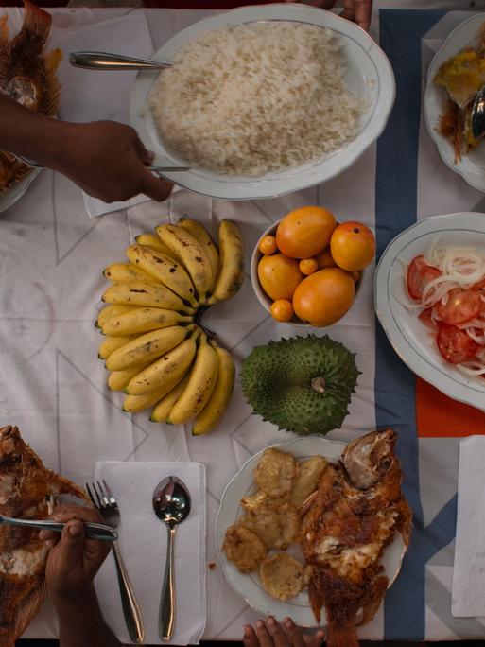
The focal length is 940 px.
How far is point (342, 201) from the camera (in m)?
1.160
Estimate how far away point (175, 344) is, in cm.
109.0
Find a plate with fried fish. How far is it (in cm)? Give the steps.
Location: (316, 531)
Opposite edges: (253, 608), (393, 432)
Size in the image = √((393 - 253)² + (608 - 432)²) = 225 px
Actual size ≈ 26.5 cm
Depth = focal length × actual size / size in the image = 940 × 26.5 / 225 = 110.7 cm
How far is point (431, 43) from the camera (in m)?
1.156
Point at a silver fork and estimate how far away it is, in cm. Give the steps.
Location: (126, 586)
Opposite edges: (99, 482), (139, 643)
Size in the image = √((139 - 99)² + (643 - 482)²) = 166 px
Actual size ≈ 19.9 cm
Depth = focal length × actual size / size in the image = 940 × 19.9 / 166 = 112.7 cm
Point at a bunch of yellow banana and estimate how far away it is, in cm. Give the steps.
Location: (172, 323)
Opposite edges: (163, 421), (181, 218)
Size in the image = √((181 - 163)² + (421 - 218)²) = 204 px
Actual size ≈ 23.8 cm
Depth = focal length × actual size / size in the image = 940 × 23.8 / 204 = 109.7 cm
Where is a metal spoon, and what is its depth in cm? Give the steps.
Location: (171, 515)
Opposite edges: (165, 640), (173, 476)
Size in the image = √((173 - 165)² + (640 - 476)²) = 164 px
Actual size ≈ 20.0 cm
Depth = focal length × actual size / size in the image = 940 × 20.0 / 164 = 114.6 cm
